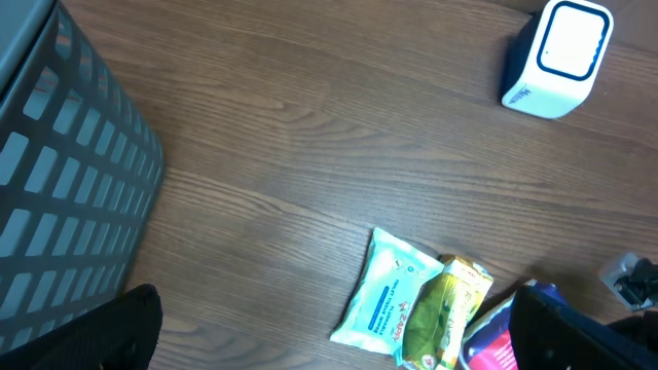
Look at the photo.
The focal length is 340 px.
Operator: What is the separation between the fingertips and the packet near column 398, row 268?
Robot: The packet near column 398, row 268 is 29.4 cm away.
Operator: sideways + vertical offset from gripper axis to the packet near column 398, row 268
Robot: Move the gripper 7.5 cm right and 17.5 cm down.
